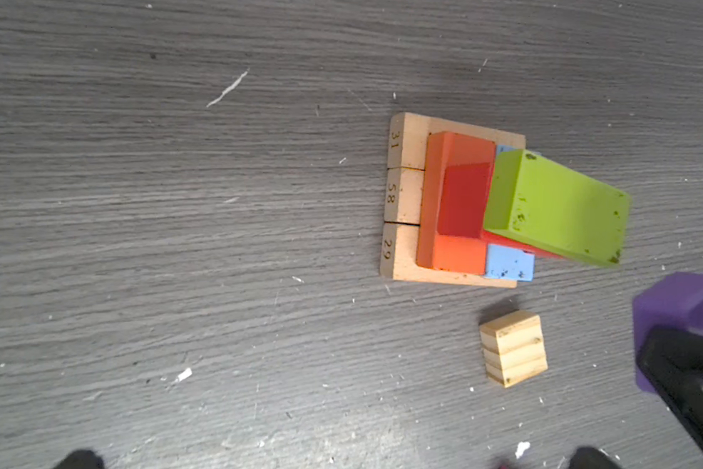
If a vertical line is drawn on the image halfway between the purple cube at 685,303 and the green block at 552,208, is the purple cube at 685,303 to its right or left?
right
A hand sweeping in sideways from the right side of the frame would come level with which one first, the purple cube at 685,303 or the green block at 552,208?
the purple cube
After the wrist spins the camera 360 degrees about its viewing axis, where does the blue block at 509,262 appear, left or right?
right
